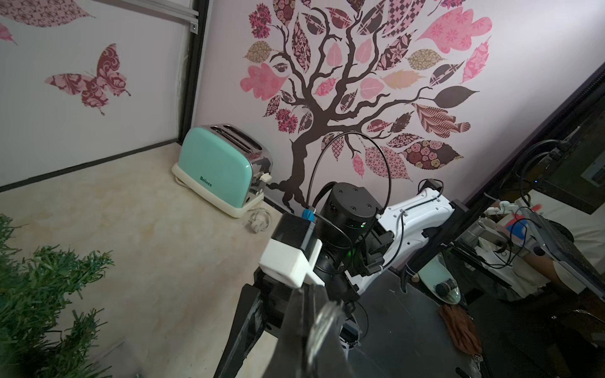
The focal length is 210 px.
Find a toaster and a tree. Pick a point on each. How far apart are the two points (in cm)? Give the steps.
Toaster: pixel (223, 166), depth ≈ 62.9 cm
Tree: pixel (354, 80), depth ≈ 63.2 cm
Difference in the image plane ≈ 45.5 cm
Depth difference = 63.2 − 62.9 = 0.3 cm
Distance = √(difference in the image plane² + depth difference²) = √(45.5² + 0.3²) = 45.5 cm
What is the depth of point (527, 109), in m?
0.523
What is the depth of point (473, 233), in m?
0.646
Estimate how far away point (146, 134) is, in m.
0.783
